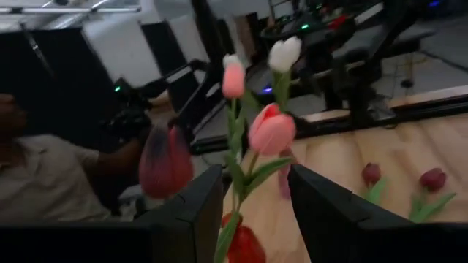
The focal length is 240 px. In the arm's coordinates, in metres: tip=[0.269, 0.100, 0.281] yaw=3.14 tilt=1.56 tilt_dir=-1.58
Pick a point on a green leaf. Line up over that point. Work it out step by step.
Green leaf: pixel (431, 208)
Where the gripper would land: below the image
Offset right in the image ≈ 0.220 m
Offset up in the image ≈ 0.211 m
Image right, in the arm's axes = (cos(yaw), sin(yaw)) = (cos(3.14), sin(3.14)) = (-1.000, 0.002)
Image up, in the arm's axes = (-sin(yaw), cos(yaw)) = (-0.002, -1.000)
Move = offset right × image right + offset up × image up = 0.220 × (-1.000, 0.002) + 0.211 × (-0.002, -1.000) = (-0.220, -0.211) m
Goal = tip + move = (0.269, 0.100) + (-0.220, -0.211) = (0.049, -0.111) m
Length of the move = √((-0.220)² + (-0.211)²) = 0.305 m
Already lined up (within 0.02 m)? 0.305 ≥ 0.02, so no
